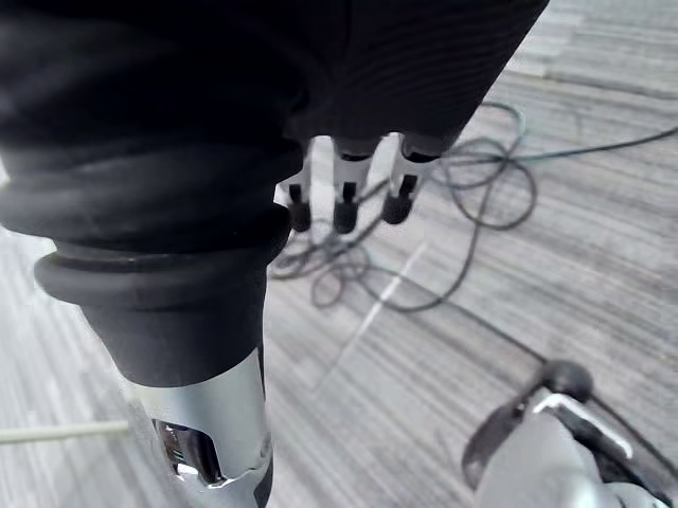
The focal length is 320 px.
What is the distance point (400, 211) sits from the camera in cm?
19.0

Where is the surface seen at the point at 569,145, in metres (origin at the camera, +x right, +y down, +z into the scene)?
(0.385, -0.195, 0.511)

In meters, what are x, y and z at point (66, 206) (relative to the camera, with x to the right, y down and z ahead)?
(-0.038, -0.009, 0.046)

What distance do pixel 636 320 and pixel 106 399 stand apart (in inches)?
45.76

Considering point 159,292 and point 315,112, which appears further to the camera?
point 315,112

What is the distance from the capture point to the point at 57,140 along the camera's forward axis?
0.042 m

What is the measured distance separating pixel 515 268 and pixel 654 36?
0.451 m

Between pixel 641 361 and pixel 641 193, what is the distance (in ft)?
0.779

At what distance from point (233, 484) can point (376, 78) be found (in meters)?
0.099

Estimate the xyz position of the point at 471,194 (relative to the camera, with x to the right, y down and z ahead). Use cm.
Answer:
(24.9, -12.7, 56.0)

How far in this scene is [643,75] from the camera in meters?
0.489

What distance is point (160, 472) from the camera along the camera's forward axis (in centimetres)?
69.4

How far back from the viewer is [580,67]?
54.1 cm

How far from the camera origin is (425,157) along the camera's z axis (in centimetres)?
13.8

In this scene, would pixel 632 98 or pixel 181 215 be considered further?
pixel 632 98

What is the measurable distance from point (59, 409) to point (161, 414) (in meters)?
1.284

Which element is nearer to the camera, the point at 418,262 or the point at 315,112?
the point at 315,112

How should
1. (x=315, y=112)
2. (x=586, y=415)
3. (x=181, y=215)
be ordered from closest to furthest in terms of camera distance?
(x=181, y=215) < (x=315, y=112) < (x=586, y=415)

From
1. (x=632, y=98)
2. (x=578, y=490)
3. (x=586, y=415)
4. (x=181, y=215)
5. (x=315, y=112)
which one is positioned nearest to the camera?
(x=181, y=215)

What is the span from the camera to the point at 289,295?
676 millimetres

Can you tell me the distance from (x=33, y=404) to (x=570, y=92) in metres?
1.686

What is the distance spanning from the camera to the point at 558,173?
0.506 m

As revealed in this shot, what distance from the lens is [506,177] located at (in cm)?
54.1
